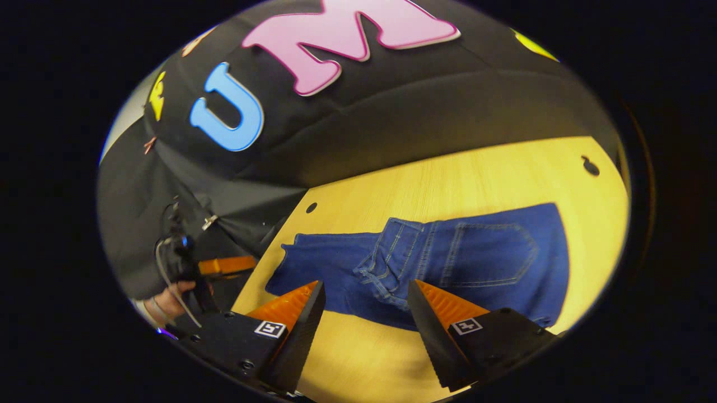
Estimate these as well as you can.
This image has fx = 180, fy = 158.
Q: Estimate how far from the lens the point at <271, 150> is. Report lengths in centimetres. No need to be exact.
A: about 46 cm
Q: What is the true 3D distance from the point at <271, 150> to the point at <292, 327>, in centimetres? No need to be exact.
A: about 52 cm
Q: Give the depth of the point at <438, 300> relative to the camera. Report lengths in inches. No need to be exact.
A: about 4 in
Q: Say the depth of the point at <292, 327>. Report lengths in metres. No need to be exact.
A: about 0.08 m
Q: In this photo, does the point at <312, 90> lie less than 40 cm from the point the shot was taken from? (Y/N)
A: Y
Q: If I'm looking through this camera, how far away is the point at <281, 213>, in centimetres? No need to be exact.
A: about 79 cm
